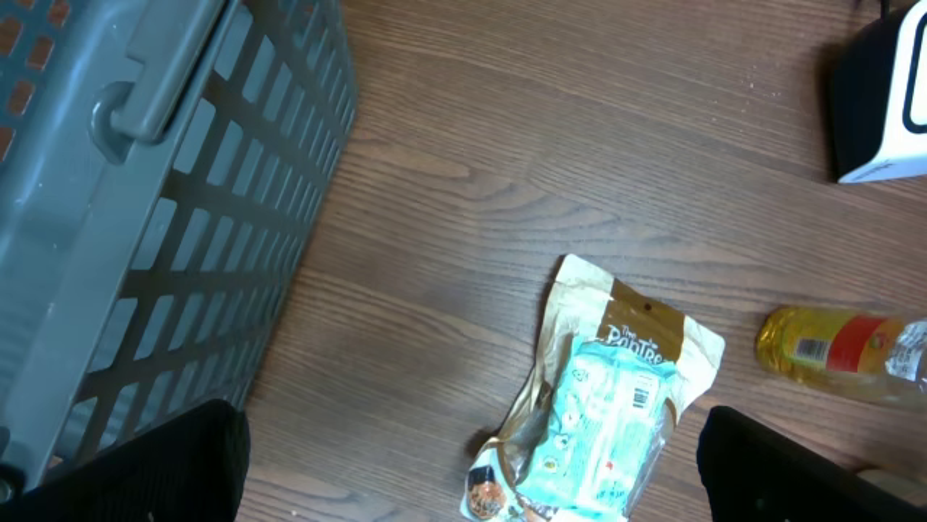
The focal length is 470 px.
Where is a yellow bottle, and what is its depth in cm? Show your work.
Pixel: (848, 353)
Edge pixels: (839, 393), (850, 311)
Size in the image = sqrt((850 - 839)^2 + (393 - 311)^2) = 83 px
Real size ≈ 5.9 cm
Depth = focal length * real size / size in the image = 470 * 5.9 / 83 = 33.4 cm
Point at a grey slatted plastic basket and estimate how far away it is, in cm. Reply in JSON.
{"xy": [178, 100], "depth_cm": 14.0}
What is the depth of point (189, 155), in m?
0.169
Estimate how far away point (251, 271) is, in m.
0.278
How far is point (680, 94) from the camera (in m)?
0.406
